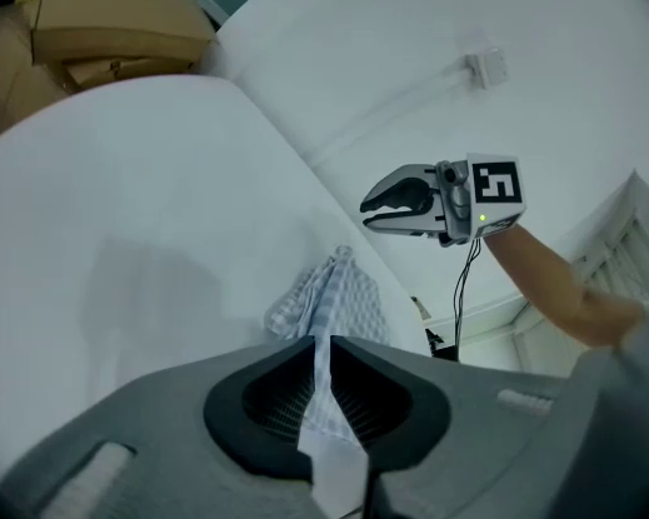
point (309,165) depth estimate - 46.5 centimeters.
which farther point (467,342) vs point (357,74) - Point (467,342).
point (191,324)-point (440,198) closer to camera - Point (191,324).
point (209,325) depth estimate - 14.1 centimeters.
point (156,201) depth from viewpoint - 13.1 centimeters.
